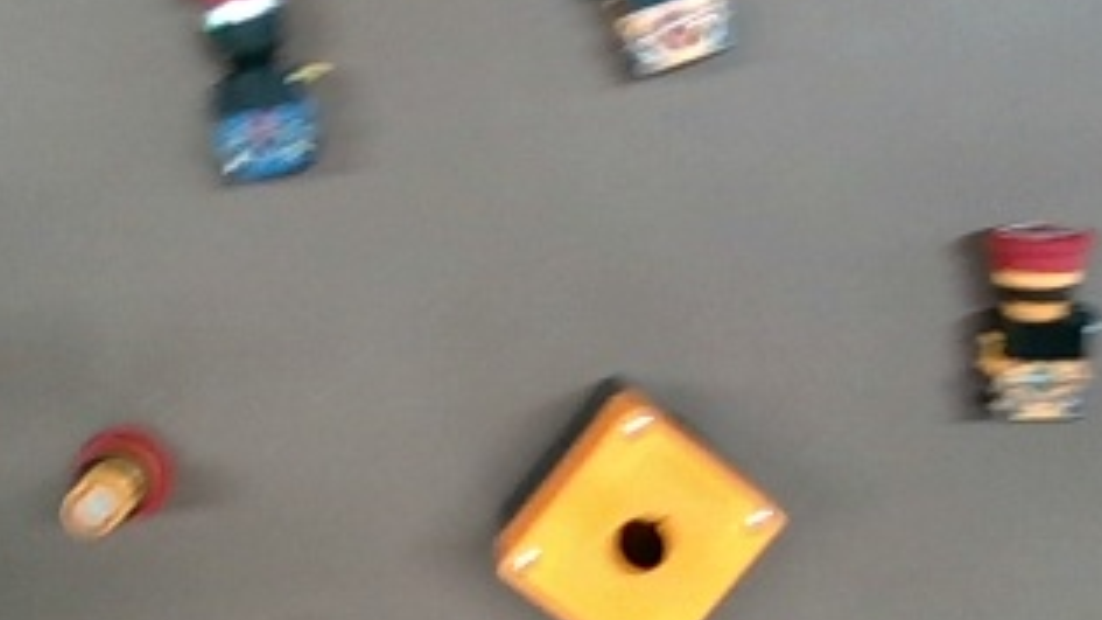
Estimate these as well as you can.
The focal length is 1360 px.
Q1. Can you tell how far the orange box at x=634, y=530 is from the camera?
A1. 50.2 centimetres

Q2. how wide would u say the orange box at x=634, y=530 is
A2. 7.9 centimetres

